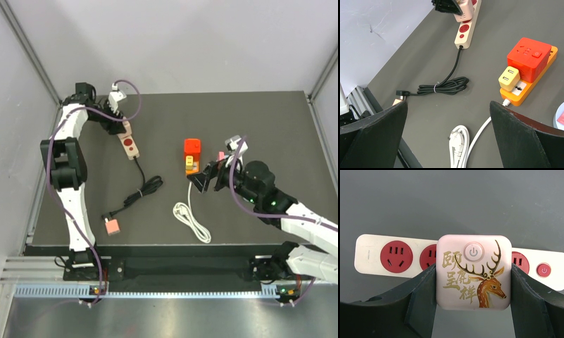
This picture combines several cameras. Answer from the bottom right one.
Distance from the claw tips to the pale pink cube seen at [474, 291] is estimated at 3.2 centimetres.
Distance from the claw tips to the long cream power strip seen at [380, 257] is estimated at 11.5 centimetres.
